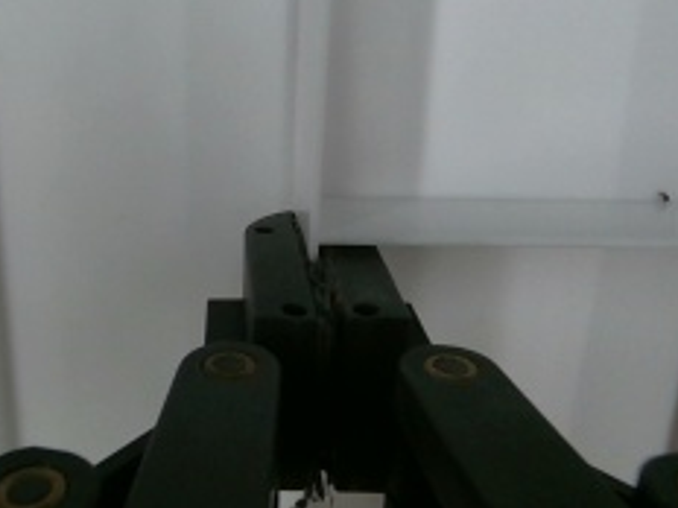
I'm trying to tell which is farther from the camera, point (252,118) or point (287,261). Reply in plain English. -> Seen from the camera, of point (252,118) and point (287,261) the further one is point (252,118).
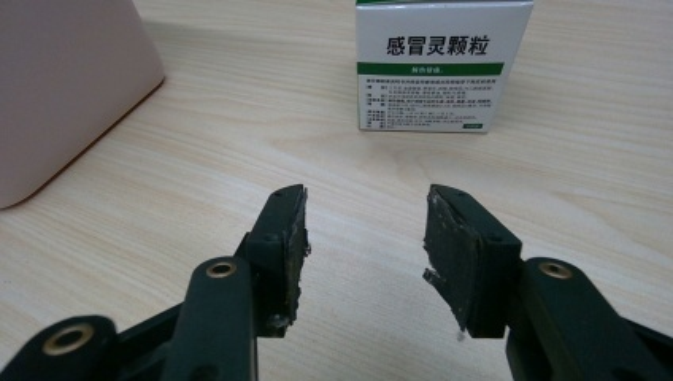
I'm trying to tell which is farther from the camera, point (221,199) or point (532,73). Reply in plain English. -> Seen from the camera, of point (221,199) and point (532,73) the further one is point (532,73).
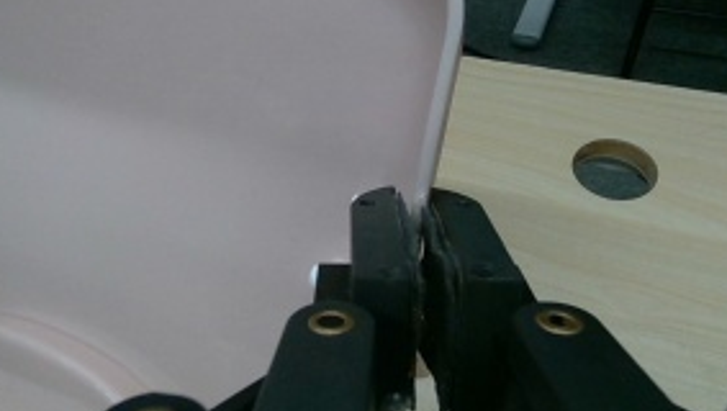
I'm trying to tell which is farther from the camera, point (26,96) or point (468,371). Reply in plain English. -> Seen from the camera, of point (26,96) and point (468,371) the further one is point (26,96).
